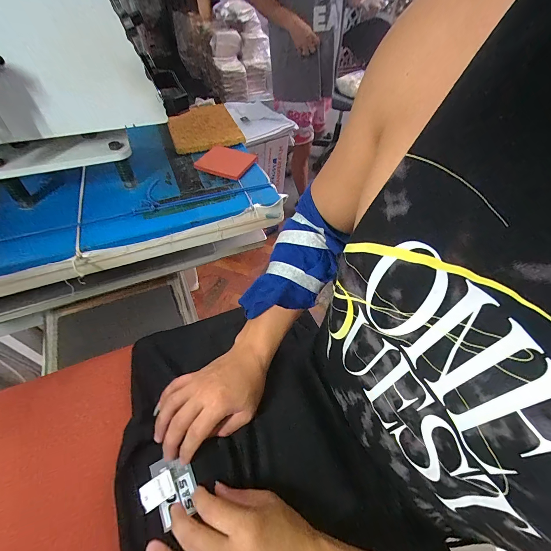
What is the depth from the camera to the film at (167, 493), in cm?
31.8
